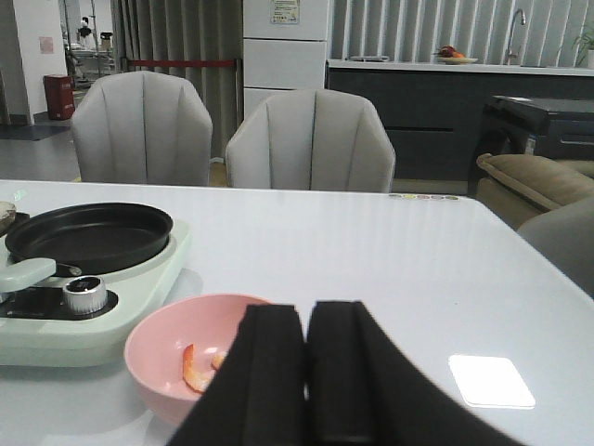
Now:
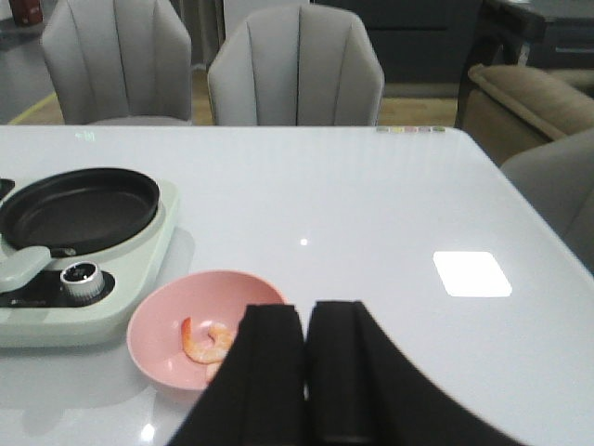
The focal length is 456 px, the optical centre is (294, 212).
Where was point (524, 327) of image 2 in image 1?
[558, 375]
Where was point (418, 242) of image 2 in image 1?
[436, 292]
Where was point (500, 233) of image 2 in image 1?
[523, 287]
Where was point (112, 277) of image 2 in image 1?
[116, 295]
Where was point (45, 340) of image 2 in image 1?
[37, 356]
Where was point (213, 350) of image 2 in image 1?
hidden
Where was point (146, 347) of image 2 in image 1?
[144, 364]
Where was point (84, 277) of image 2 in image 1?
[87, 289]
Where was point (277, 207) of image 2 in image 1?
[290, 255]
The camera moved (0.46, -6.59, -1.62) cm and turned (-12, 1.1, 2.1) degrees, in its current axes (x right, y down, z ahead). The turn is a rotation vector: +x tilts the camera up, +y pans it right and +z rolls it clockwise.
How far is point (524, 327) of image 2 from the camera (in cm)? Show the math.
Same point in image 1: (558, 375)
Lens distortion: small
Without the rotation = (558, 375) rotated by (12, -1.1, -2.1) degrees = (538, 263)
Parallax in y = 263 - 327 = -64 px
Pixels from centre = 263 - 212 = 51 px
Depth = (focal length * move down - pixels from centre * move ahead) / parallax = (456 * (-6.59) - 51 * (-1.62)) / (-64) = (-3005.04 - (-82.62)) / (-64) = -2922.42 / (-64) = 45.7 cm
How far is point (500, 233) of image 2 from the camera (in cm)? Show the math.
Same point in image 1: (523, 287)
Lens distortion: small
Without the rotation = (523, 287) rotated by (12, -1.1, -2.1) degrees = (511, 182)
Parallax in y = 182 - 233 = -51 px
Pixels from centre = 182 - 212 = -30 px
Depth = (focal length * move down - pixels from centre * move ahead) / parallax = (456 * (-6.59) - (-30) * (-1.62)) / (-51) = (-3005.04 - 48.6) / (-51) = -3053.64 / (-51) = 59.9 cm
